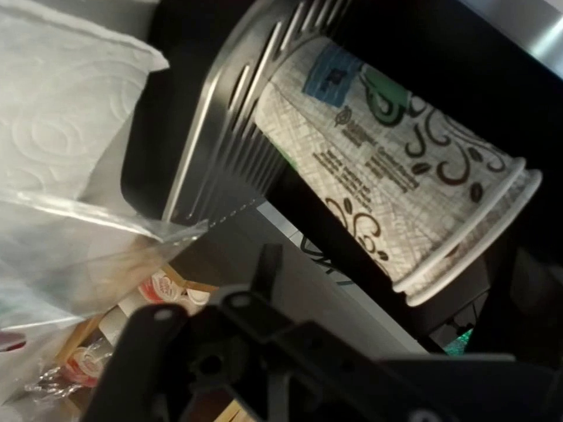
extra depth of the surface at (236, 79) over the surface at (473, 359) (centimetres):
9.3
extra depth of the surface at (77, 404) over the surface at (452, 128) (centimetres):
18.4
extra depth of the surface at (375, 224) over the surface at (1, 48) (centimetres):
4.8
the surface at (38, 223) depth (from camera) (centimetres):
20.0
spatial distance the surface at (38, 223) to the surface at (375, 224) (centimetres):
14.9
